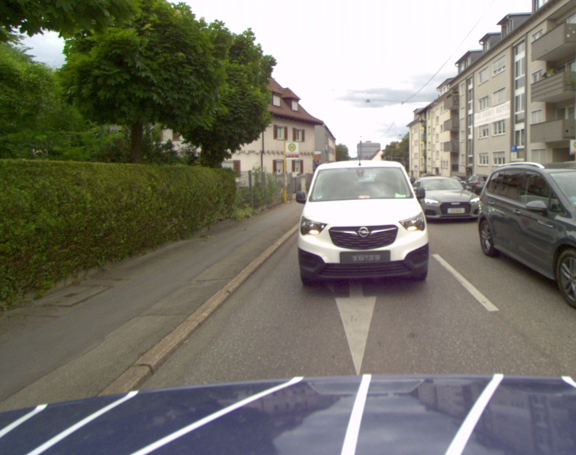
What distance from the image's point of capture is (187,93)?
24.3ft

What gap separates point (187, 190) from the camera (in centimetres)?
899

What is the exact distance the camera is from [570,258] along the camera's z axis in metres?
3.70

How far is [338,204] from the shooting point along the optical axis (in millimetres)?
7102

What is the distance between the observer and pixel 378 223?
16.3 ft

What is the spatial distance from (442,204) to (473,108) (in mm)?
34329

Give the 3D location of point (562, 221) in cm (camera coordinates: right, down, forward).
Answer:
(328, -4, 411)

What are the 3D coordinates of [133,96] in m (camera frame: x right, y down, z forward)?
(-2.50, -2.25, 7.03)

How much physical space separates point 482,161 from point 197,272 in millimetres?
36172

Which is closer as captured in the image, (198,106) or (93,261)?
(93,261)

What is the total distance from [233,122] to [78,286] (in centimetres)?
614

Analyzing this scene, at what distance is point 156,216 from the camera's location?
7.70 m

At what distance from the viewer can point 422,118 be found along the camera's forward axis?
68012 millimetres

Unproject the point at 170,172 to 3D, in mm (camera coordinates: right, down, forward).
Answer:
(-2636, -1358, 9989)

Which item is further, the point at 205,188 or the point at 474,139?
the point at 474,139

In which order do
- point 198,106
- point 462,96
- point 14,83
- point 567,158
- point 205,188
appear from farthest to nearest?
point 462,96 → point 567,158 → point 14,83 → point 205,188 → point 198,106

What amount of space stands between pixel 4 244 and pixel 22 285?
0.60 m

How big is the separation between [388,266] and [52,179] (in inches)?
170

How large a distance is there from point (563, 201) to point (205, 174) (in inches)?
323

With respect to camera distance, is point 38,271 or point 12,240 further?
point 38,271

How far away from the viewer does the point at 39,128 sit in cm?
1144

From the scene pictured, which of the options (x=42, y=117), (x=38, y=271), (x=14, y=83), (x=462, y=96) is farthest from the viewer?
(x=462, y=96)

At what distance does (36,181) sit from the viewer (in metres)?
5.32
